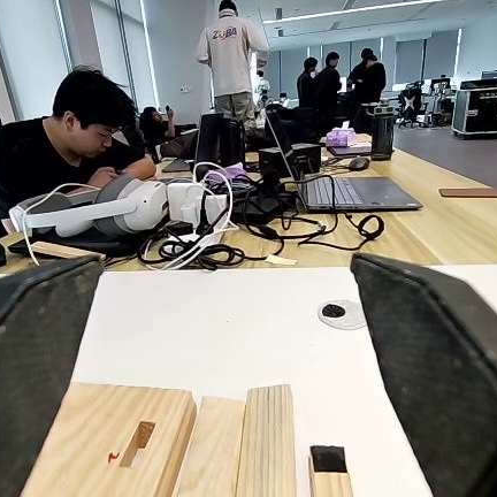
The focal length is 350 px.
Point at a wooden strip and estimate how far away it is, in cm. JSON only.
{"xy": [209, 468], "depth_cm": 22.5}
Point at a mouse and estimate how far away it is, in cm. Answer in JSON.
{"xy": [358, 163], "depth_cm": 125.2}
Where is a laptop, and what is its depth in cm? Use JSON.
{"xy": [348, 198], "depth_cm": 84.1}
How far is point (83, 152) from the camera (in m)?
1.13
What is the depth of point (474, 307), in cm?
6.3
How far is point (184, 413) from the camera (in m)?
0.27
